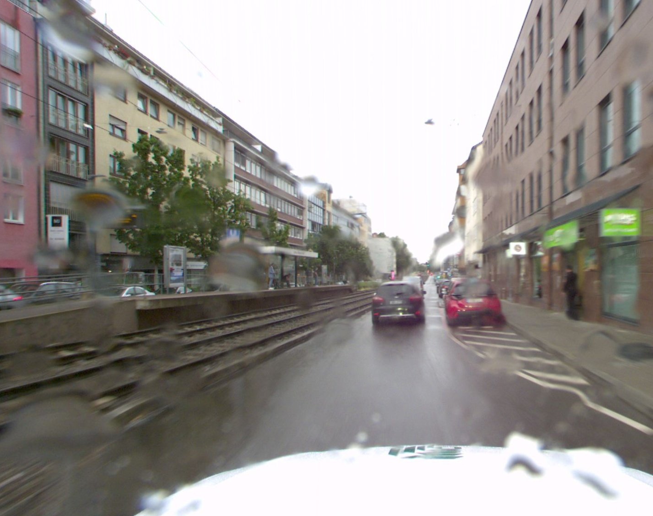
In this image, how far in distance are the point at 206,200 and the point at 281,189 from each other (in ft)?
86.3

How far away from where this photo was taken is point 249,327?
55.0 ft

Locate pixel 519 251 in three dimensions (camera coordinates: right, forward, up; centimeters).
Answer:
(954, 2048, 36)

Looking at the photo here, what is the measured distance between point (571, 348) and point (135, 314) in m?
14.2

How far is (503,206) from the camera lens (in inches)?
1093

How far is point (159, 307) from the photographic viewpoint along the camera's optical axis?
57.1ft

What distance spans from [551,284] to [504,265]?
10838 mm

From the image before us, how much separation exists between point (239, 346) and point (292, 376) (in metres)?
5.27

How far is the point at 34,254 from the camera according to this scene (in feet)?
94.5

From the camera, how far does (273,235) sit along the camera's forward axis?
5357 cm

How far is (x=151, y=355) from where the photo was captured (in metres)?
10.7

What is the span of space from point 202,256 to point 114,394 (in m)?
34.0

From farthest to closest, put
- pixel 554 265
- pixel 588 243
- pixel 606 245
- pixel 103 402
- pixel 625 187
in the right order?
pixel 554 265
pixel 588 243
pixel 606 245
pixel 625 187
pixel 103 402

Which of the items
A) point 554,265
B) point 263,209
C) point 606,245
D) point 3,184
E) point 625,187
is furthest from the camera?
point 263,209

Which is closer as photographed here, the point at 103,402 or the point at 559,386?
the point at 559,386

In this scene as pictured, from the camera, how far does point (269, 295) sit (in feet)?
89.8

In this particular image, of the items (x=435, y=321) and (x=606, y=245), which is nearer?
(x=606, y=245)

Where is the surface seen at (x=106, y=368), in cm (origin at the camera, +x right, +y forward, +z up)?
(-401, 946, -210)

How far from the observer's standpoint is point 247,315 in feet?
74.2

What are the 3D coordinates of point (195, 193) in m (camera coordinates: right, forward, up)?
(-10.00, 39.26, 5.06)

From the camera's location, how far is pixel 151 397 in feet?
23.5

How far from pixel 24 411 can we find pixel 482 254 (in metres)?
35.2
